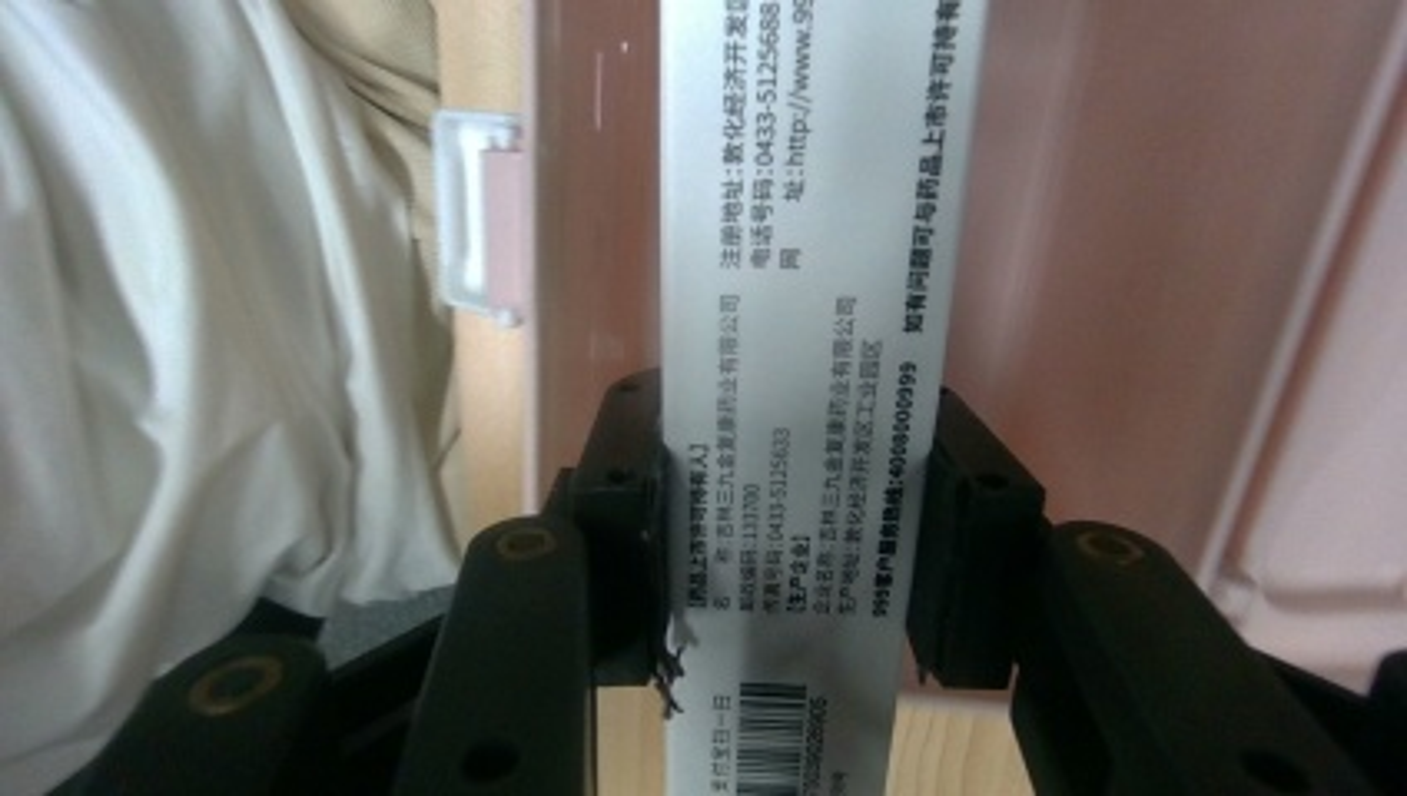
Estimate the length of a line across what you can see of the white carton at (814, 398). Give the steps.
Real size ≈ 3.1 cm
Edge pixels: (662, 398), (937, 398)
Apparent size = 937 − 662 = 275 px
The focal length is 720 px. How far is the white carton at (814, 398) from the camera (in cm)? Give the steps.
Depth = focal length × real size ÷ apparent size = 720 × 3.1 ÷ 275 = 8.1 cm
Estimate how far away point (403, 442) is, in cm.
32.5
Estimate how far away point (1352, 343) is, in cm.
20.7
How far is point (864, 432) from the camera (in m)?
0.082
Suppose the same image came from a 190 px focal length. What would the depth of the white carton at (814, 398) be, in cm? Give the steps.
Depth = focal length × real size ÷ apparent size = 190 × 3.1 ÷ 275 = 2.1 cm
